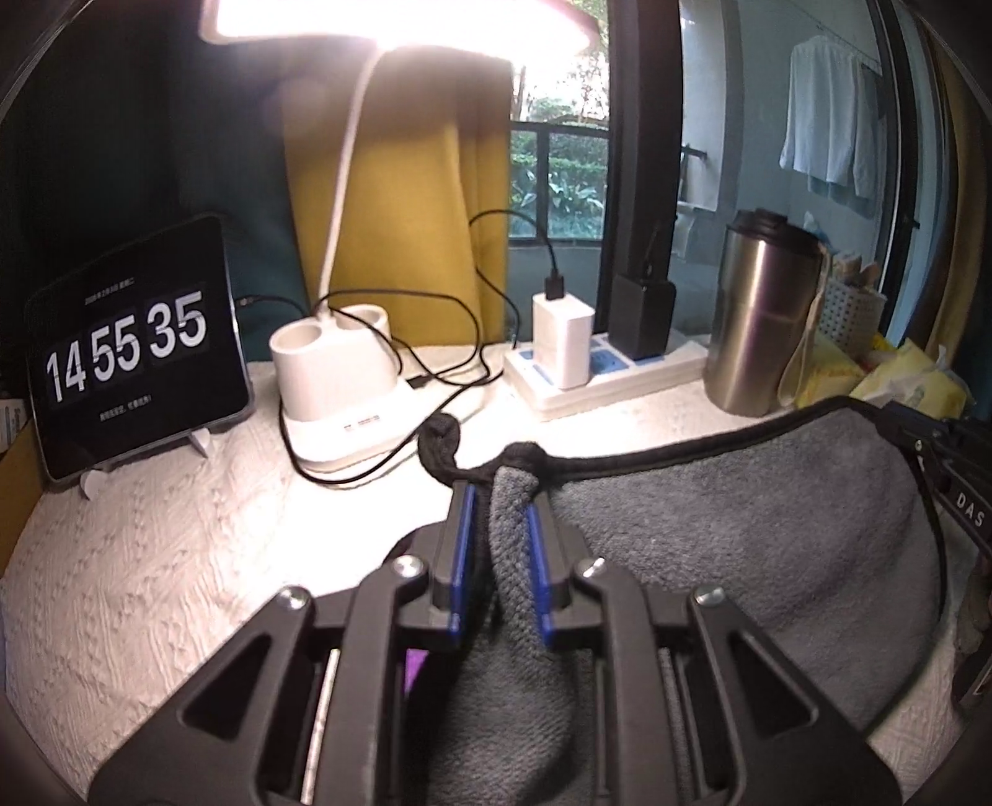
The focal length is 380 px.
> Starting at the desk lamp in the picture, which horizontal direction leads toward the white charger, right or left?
right
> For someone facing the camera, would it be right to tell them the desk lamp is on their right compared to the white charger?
yes
